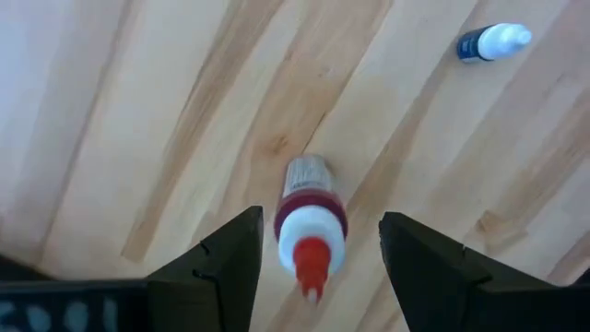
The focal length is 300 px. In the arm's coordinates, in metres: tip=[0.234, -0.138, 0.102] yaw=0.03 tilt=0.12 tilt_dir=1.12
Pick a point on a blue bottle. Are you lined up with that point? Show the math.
Blue bottle: at (493, 41)
Going straight down, the gripper lands at: (312, 183)
Offset right in the picture ≈ 0.094 m
Offset up in the picture ≈ 0.070 m
Picture right, in the arm's axes = (cos(yaw), sin(yaw)) = (cos(0.03), sin(0.03)) = (1.000, 0.030)
Picture up, in the arm's axes = (-sin(yaw), cos(yaw)) = (-0.030, 1.000)
Move = offset right × picture right + offset up × picture up = 0.094 × (1.000, 0.030) + 0.070 × (-0.030, 1.000) = (0.092, 0.073) m
New position = tip + move = (0.234, -0.138) + (0.092, 0.073) = (0.326, -0.065) m
Length of the move = √(0.092² + 0.073²) = 0.117 m
Lined up (within 0.02 m)? 0.117 ≥ 0.02, so no
